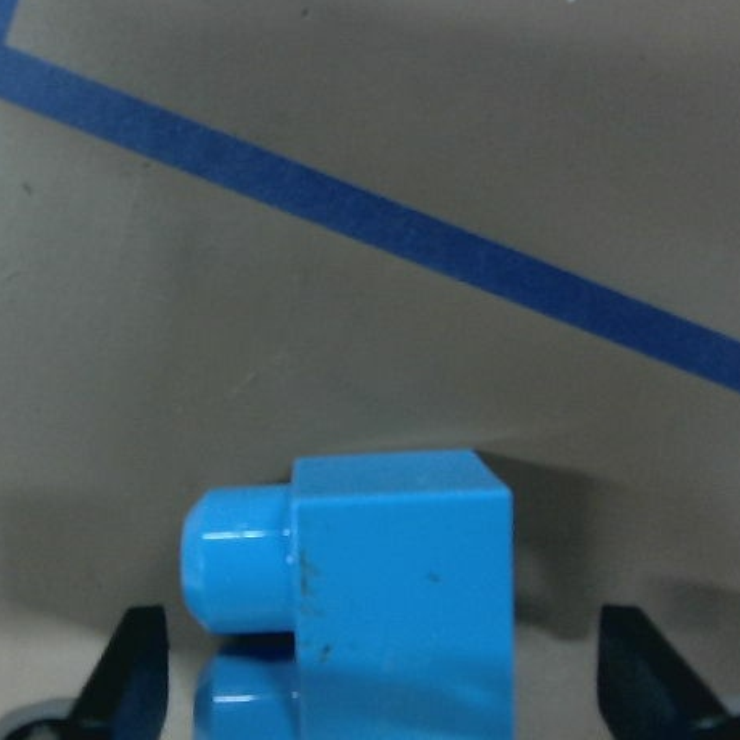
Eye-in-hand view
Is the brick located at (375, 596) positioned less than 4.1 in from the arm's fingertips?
yes
